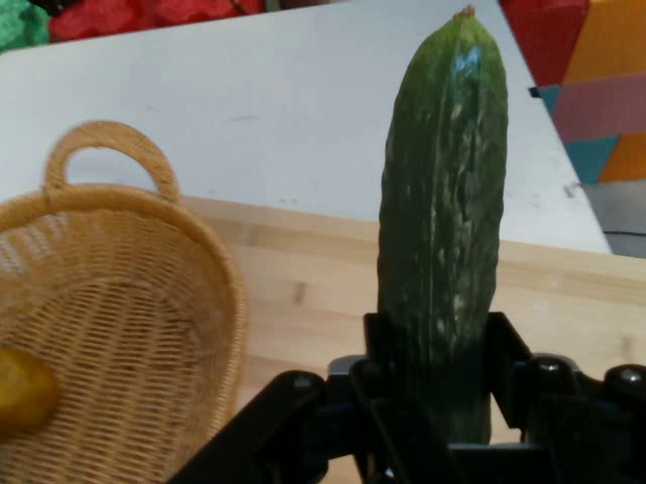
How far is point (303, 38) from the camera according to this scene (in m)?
0.708

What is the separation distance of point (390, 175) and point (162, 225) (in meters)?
0.341

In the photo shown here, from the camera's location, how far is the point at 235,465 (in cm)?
10.1

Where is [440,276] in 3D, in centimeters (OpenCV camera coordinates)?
(3.0, 0.9, 15.8)

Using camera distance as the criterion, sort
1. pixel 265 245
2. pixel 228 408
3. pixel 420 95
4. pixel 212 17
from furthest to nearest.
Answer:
pixel 212 17 > pixel 265 245 > pixel 228 408 > pixel 420 95

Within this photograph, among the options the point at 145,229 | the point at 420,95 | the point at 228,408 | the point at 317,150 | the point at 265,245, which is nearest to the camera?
the point at 420,95

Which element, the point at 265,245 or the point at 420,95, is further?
the point at 265,245

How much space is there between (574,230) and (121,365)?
387 mm

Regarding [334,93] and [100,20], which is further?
[100,20]

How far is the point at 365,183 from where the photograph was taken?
0.577 meters

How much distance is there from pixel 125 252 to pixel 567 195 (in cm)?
38.7

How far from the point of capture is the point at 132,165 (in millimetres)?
616

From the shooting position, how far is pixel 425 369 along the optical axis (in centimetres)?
16.3

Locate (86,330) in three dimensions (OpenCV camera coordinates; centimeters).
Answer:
(-18.5, 6.9, 48.0)

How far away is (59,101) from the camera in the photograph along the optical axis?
68.1cm

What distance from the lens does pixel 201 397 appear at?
17.35 inches

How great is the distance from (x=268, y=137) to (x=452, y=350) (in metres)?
0.489

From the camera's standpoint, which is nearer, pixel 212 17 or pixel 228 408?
pixel 228 408

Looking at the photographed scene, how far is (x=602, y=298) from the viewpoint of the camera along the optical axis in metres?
0.486

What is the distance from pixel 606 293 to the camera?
1.601 feet

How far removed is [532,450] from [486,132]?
7.6cm

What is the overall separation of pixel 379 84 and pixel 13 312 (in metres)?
0.413

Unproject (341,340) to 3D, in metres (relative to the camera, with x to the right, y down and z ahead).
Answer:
(0.014, 0.078, 0.483)
